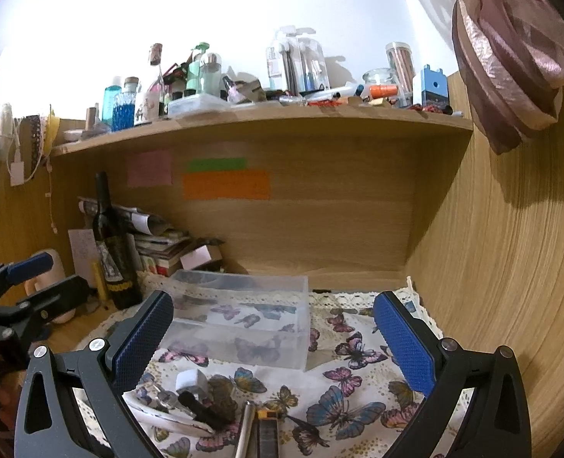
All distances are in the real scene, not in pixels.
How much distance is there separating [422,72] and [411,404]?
0.471 meters

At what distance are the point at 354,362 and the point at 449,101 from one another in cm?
43.4

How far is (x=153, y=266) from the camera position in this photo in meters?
0.454

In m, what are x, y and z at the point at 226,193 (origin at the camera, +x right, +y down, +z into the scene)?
(-0.122, -0.080, 0.515)

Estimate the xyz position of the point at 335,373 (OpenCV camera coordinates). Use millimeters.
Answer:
(78, 206, 288)

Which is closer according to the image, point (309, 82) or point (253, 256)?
point (309, 82)

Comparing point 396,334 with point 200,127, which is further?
point 200,127

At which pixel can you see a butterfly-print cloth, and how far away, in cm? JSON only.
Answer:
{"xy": [348, 408], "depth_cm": 22.5}

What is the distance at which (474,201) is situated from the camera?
241 millimetres

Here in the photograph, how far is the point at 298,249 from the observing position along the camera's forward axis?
1.741 feet

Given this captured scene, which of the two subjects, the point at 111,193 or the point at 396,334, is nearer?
the point at 396,334

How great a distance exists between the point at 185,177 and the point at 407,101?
49.5 centimetres

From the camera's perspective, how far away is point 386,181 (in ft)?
1.523

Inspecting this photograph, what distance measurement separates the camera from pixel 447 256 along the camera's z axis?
31.1 cm

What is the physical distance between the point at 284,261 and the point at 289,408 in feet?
1.129

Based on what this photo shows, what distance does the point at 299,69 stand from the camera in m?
0.388

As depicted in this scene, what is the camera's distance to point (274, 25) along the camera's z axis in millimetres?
408

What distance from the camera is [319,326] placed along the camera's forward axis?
39.6 centimetres
